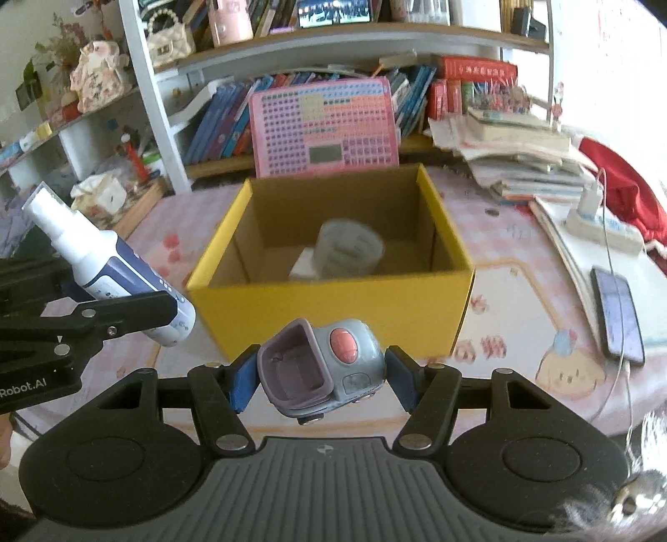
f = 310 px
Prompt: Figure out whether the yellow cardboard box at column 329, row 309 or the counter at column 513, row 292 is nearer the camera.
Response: The yellow cardboard box

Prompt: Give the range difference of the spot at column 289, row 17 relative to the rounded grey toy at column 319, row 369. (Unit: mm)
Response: 396 mm

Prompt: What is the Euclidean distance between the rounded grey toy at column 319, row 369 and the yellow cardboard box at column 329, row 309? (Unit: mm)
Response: 137 mm

